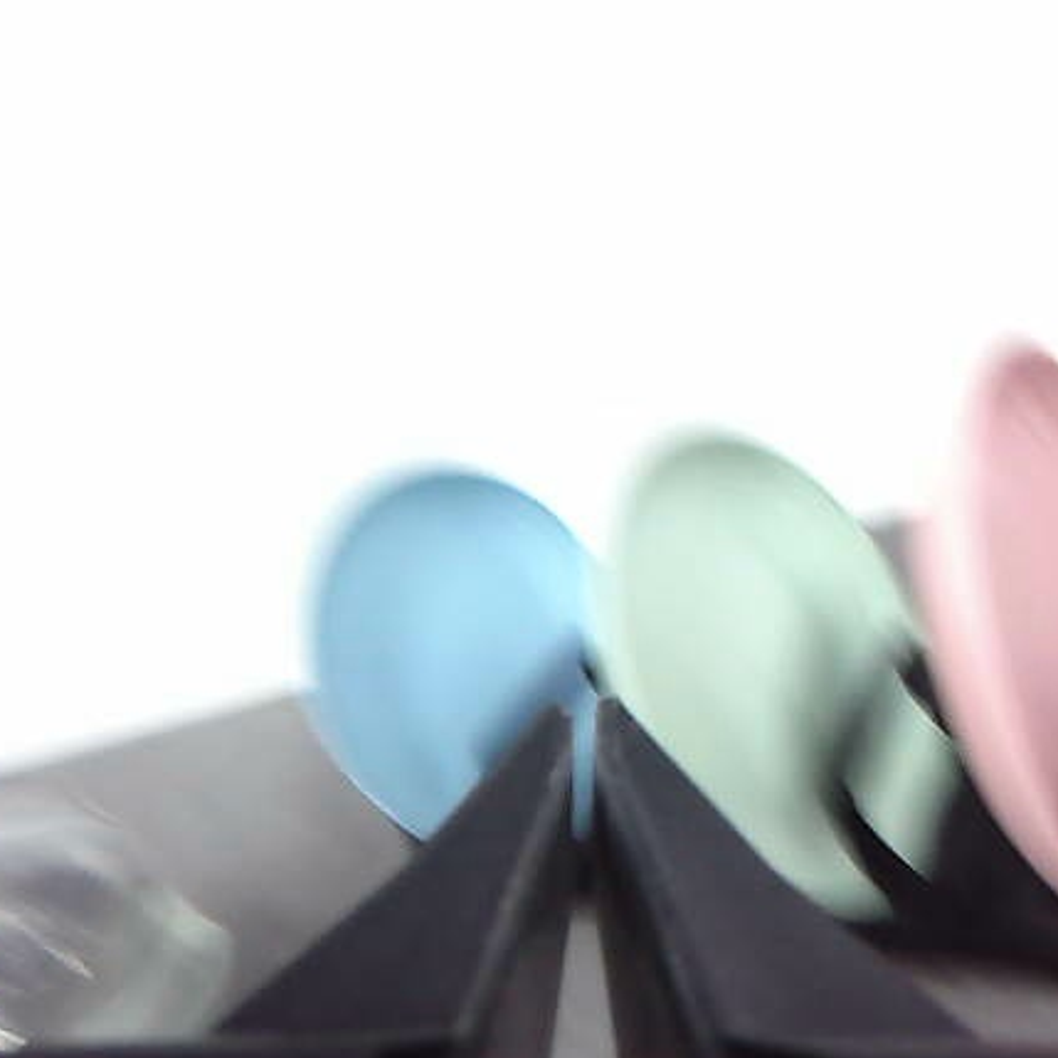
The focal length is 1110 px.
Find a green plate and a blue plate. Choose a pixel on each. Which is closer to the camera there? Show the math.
Green plate: pixel (758, 617), depth ~ 47.0 cm
Blue plate: pixel (455, 585), depth ~ 62.6 cm
Comparison: 47.0 < 62.6
Answer: green plate
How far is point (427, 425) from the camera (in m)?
0.765
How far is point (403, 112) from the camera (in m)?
0.693
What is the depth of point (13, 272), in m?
0.788
